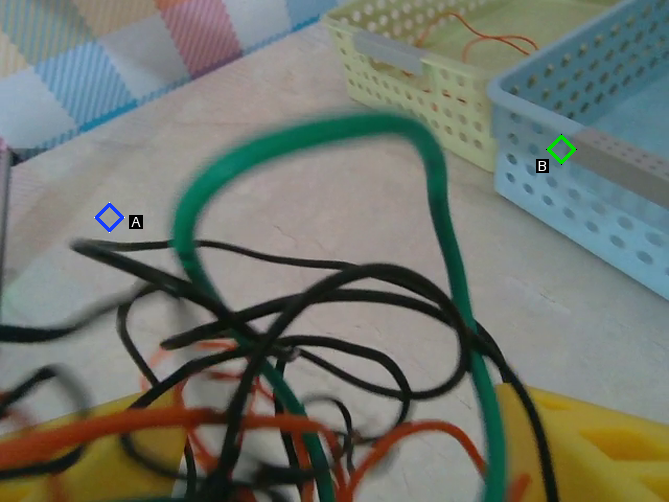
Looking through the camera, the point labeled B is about 21.0 cm away.
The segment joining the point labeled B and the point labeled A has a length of 37.5 cm.
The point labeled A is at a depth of 38.9 cm.
